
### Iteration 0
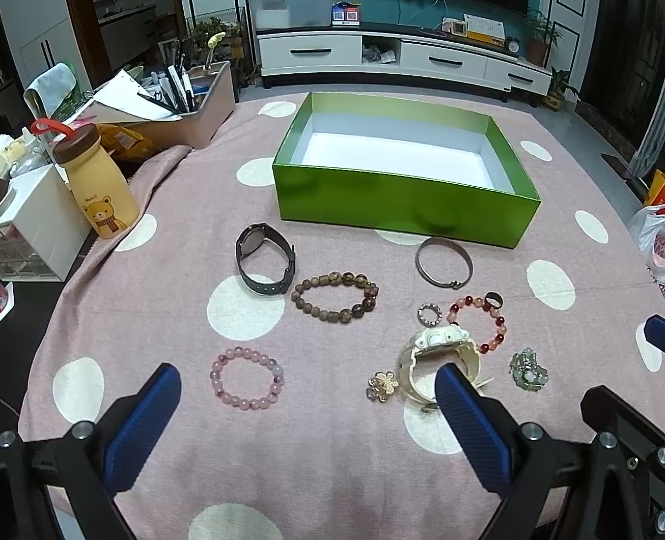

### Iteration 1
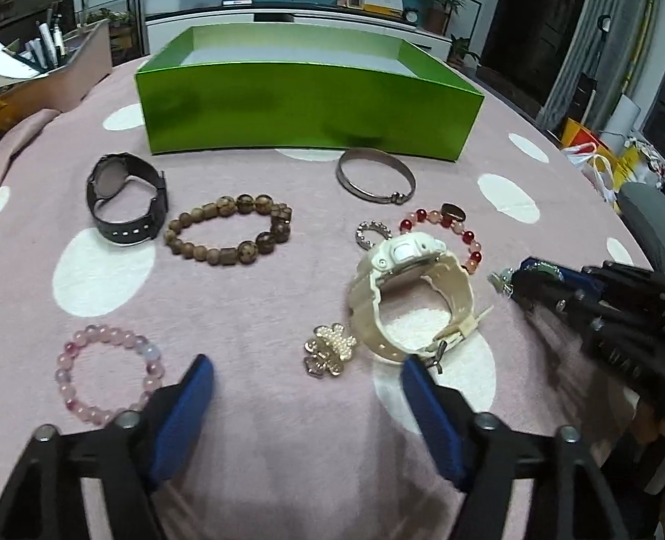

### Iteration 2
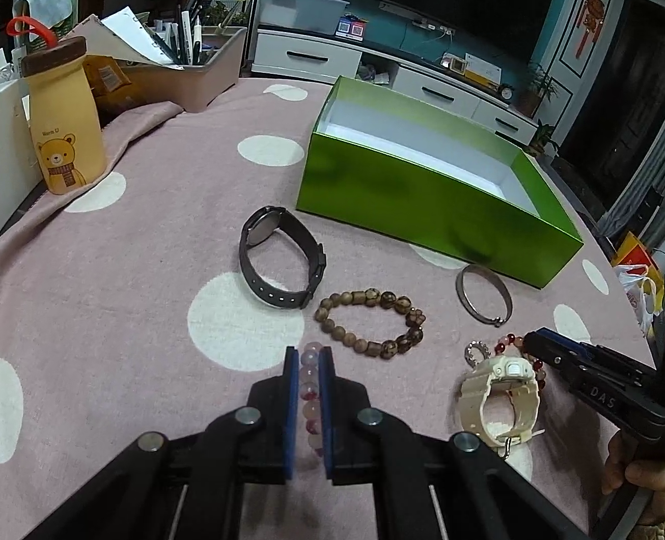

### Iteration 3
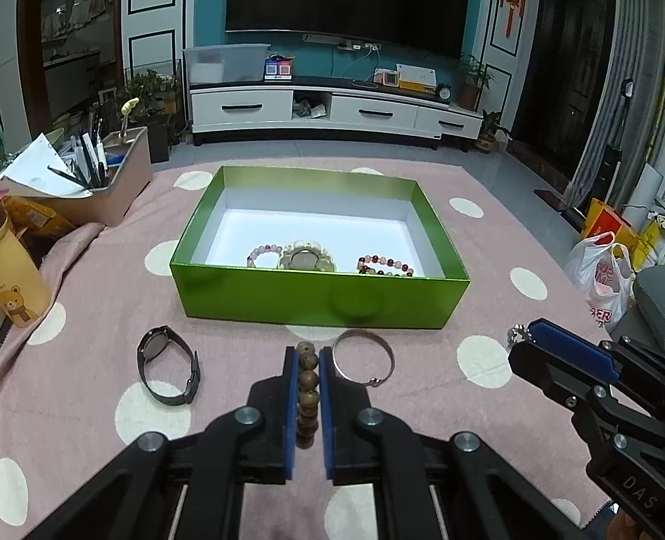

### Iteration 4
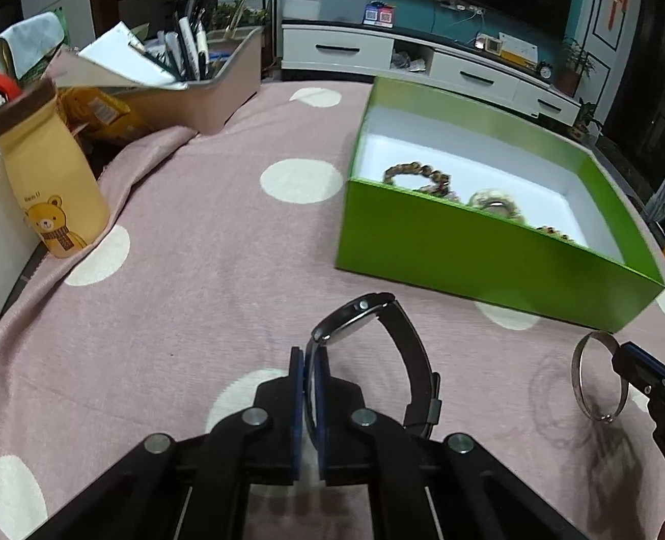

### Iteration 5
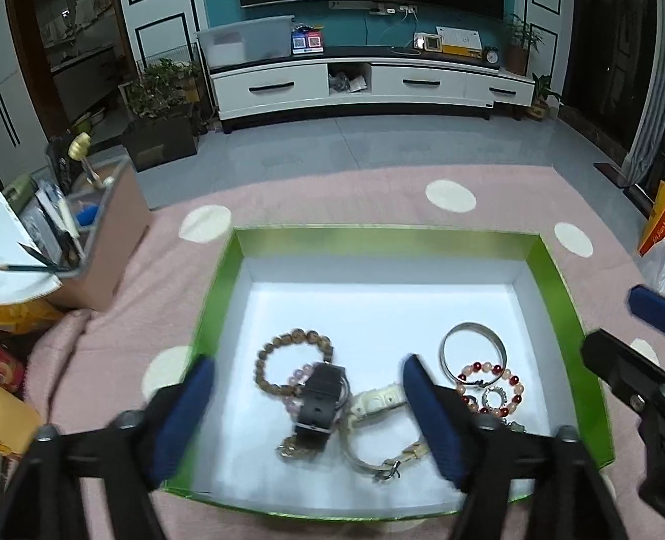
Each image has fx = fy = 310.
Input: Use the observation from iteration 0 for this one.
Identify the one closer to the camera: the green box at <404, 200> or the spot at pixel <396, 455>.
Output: the spot at pixel <396, 455>
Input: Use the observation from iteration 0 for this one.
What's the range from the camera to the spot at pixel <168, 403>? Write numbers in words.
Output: nine centimetres
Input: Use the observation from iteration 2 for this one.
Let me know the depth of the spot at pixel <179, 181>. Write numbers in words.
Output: twenty-five centimetres
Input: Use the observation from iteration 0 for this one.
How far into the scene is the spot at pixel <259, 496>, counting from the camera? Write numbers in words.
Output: eighteen centimetres
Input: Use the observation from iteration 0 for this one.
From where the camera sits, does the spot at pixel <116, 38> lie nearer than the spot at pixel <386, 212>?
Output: no
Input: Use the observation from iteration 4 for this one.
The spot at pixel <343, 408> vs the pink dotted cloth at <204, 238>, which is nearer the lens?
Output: the spot at pixel <343, 408>
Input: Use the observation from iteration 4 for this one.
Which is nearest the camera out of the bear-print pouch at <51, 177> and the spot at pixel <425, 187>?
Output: the bear-print pouch at <51, 177>
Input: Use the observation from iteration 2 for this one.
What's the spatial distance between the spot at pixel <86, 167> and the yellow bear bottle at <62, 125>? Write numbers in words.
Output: five centimetres
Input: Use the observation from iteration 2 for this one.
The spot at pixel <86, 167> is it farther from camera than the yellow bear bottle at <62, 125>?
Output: yes
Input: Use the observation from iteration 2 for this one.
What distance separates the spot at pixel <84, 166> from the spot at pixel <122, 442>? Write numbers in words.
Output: twenty-four centimetres
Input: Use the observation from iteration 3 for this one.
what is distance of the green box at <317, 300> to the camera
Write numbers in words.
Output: twenty-eight centimetres
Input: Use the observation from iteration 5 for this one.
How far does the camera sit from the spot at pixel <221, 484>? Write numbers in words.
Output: eighteen centimetres
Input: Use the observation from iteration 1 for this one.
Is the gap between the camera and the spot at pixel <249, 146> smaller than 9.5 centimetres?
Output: no
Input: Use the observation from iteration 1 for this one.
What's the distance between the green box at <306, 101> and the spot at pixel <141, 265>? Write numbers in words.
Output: sixteen centimetres
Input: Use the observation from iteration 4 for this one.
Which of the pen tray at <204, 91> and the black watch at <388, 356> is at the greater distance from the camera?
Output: the pen tray
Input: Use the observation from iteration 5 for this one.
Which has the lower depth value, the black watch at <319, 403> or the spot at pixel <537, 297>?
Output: the black watch at <319, 403>
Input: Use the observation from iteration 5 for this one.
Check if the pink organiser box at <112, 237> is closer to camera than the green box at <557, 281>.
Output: no
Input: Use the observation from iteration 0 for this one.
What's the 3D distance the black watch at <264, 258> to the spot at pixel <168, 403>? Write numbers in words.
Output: twenty-three centimetres
